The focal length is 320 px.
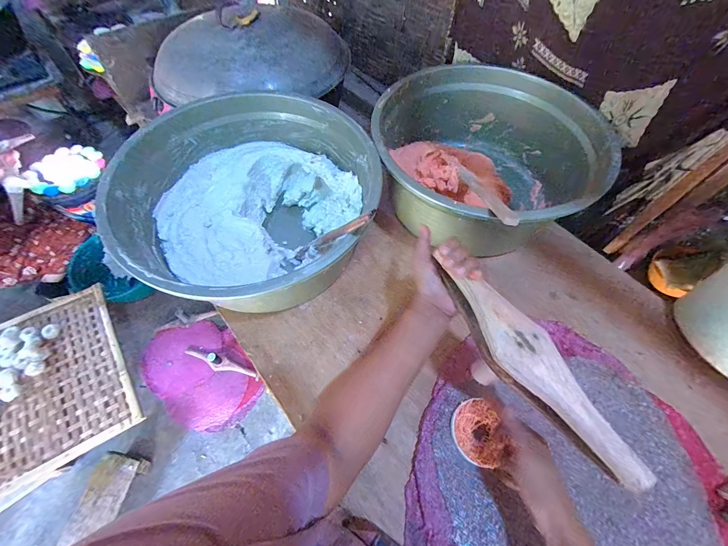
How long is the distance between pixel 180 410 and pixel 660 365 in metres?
1.577

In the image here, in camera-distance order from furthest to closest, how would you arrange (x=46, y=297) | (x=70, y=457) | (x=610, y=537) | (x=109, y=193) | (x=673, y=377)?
(x=46, y=297), (x=70, y=457), (x=673, y=377), (x=109, y=193), (x=610, y=537)

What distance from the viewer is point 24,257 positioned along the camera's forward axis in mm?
1377

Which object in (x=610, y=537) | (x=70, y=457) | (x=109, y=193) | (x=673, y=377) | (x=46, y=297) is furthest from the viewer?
(x=46, y=297)

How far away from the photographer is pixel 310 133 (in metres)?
0.648

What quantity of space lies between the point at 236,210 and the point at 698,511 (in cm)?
79.8

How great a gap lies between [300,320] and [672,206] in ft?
2.297

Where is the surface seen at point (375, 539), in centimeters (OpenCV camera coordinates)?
(1.3, 30.3, 35.9)

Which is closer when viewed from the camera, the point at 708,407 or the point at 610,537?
the point at 610,537

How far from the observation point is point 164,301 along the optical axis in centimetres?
161.7

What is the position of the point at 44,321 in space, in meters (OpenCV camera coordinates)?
(-1.159, 0.175, 1.144)

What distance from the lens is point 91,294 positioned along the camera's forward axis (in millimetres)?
1218

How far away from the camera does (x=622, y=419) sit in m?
0.465

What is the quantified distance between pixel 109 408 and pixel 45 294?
0.980 m

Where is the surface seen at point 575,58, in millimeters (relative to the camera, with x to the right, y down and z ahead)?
(387, -392, 576)

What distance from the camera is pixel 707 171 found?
50.3 cm

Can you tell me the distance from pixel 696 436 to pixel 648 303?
21.7 centimetres

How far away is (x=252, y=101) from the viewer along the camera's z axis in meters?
0.599

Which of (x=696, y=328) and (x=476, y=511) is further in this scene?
(x=696, y=328)

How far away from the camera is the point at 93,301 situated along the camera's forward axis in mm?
1228

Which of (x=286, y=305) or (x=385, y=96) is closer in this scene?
(x=286, y=305)

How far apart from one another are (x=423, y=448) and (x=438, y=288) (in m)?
0.231

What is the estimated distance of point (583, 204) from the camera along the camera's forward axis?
0.467m
